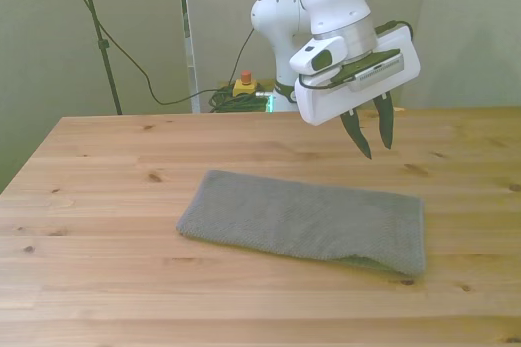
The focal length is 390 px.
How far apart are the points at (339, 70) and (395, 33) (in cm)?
11.2
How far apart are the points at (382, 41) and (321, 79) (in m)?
0.113
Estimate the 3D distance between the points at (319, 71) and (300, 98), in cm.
5.0
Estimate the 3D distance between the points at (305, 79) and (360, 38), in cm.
9.2
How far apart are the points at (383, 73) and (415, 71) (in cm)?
5.5
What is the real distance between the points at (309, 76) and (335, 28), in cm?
7.3
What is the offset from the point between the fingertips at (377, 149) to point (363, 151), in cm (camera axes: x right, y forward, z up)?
-2.5, -0.6, -0.3
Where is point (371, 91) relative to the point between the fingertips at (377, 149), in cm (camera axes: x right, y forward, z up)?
-2.8, -5.3, 8.9
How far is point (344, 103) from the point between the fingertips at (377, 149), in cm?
11.5
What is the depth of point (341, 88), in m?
0.587
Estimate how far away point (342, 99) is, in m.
0.592
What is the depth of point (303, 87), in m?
0.568
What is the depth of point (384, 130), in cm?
63.3
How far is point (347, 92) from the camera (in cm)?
59.1
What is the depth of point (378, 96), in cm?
61.2
